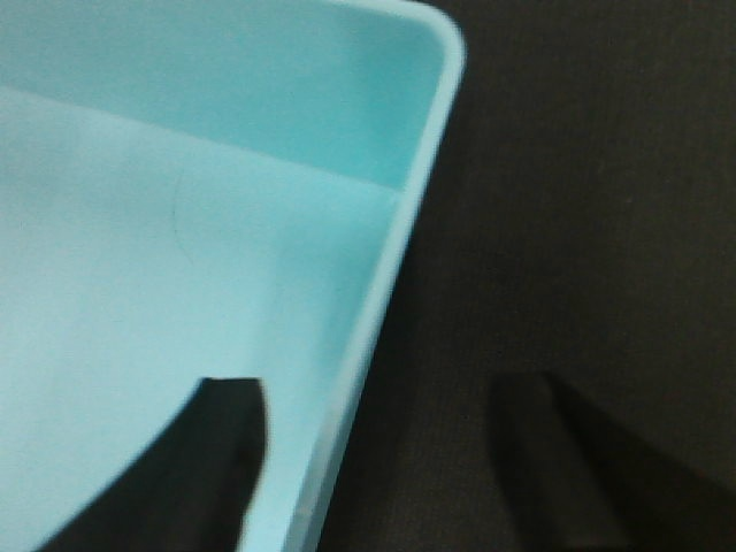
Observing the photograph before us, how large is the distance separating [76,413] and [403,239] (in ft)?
0.57

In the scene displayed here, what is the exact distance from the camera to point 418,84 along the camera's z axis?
0.496 ft

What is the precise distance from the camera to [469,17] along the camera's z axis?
25.0cm

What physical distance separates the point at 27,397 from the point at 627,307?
0.23 m

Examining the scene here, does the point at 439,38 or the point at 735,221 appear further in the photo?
the point at 735,221

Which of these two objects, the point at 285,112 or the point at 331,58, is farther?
the point at 285,112

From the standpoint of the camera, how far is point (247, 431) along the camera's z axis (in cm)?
8.9

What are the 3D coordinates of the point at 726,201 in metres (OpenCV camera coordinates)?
(0.133, -0.021, 0.213)

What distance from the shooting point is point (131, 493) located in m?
0.07

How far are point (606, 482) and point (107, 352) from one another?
0.20 m

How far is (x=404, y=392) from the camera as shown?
21.7 cm

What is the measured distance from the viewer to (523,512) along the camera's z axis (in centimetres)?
8.8

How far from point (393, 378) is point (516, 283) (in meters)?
0.06

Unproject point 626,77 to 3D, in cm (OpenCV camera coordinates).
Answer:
(10.4, -7.4, 23.2)

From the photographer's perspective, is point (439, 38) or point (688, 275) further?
point (688, 275)

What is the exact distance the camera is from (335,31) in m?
0.14

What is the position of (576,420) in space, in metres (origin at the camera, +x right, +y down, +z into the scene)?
(0.033, 0.026, 0.091)

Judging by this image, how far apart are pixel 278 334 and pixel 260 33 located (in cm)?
11.3

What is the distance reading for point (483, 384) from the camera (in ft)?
0.69

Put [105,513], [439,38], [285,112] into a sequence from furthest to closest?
[285,112] > [439,38] > [105,513]

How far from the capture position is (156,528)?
6.6 centimetres

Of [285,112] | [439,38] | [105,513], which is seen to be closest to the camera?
[105,513]

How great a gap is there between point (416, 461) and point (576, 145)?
0.453ft
